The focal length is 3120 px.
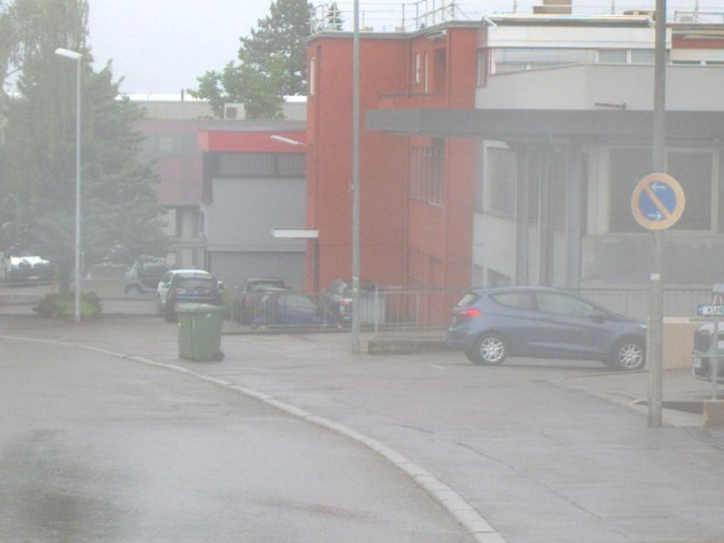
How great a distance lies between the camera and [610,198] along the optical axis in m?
71.0

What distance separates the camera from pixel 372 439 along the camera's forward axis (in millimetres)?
31203

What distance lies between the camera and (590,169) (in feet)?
244

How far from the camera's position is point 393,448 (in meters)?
29.4

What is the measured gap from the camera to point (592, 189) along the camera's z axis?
74525 mm
